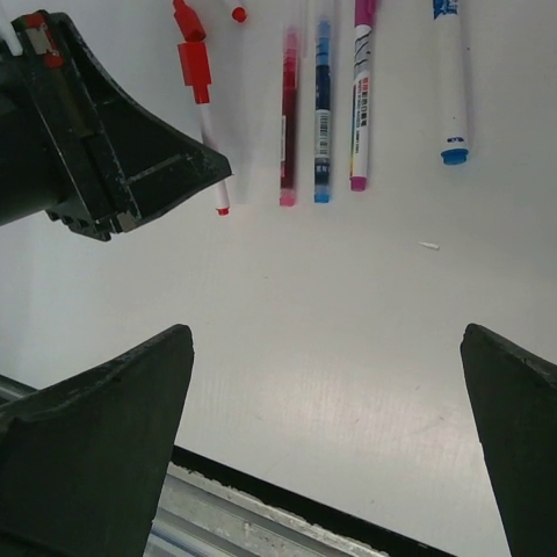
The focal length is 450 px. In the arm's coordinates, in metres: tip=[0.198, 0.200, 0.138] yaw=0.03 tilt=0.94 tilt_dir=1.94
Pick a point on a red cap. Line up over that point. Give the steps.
Red cap: at (193, 29)
Going straight down, the gripper lands at: (418, 301)
Offset right in the picture ≈ -0.160 m
Offset up in the picture ≈ 0.191 m
Picture right, in the arm's axes = (cos(yaw), sin(yaw)) = (cos(0.03), sin(0.03)) = (1.000, 0.030)
Picture up, in the arm's axes = (-sin(yaw), cos(yaw)) = (-0.030, 1.000)
Move = offset right * picture right + offset up * picture up = -0.160 * (1.000, 0.030) + 0.191 * (-0.030, 1.000) = (-0.166, 0.186) m
New position = tip + move = (0.198, 0.200) + (-0.166, 0.186) = (0.032, 0.386) m
Distance to move = sqrt((-0.166)^2 + 0.186^2) = 0.249 m
Lined up already (within 0.02 m)? 0.249 >= 0.02, so no
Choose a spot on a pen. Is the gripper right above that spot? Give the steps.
Pen: at (357, 138)
Going straight down, the gripper lands at: (418, 301)
Offset right in the picture ≈ -0.035 m
Offset up in the picture ≈ 0.098 m
Picture right, in the arm's axes = (cos(yaw), sin(yaw)) = (cos(0.03), sin(0.03)) = (1.000, 0.030)
Picture up, in the arm's axes = (-sin(yaw), cos(yaw)) = (-0.030, 1.000)
Move = offset right * picture right + offset up * picture up = -0.035 * (1.000, 0.030) + 0.098 * (-0.030, 1.000) = (-0.038, 0.097) m
New position = tip + move = (0.198, 0.200) + (-0.038, 0.097) = (0.160, 0.297) m
Distance to move = sqrt((-0.038)^2 + 0.097^2) = 0.104 m
Lined up (within 0.02 m)? 0.104 >= 0.02, so no
